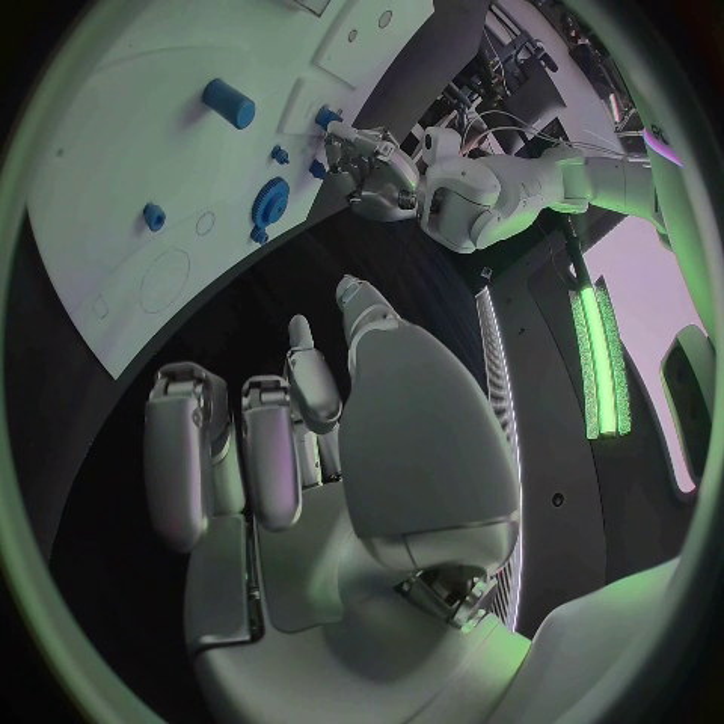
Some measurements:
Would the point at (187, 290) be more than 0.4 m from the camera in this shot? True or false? false
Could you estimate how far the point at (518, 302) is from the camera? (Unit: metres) 1.738
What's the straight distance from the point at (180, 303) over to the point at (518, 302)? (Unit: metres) 2.519
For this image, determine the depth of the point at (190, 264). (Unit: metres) 0.167
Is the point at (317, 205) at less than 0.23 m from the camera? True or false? false
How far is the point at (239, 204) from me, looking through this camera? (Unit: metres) 0.182
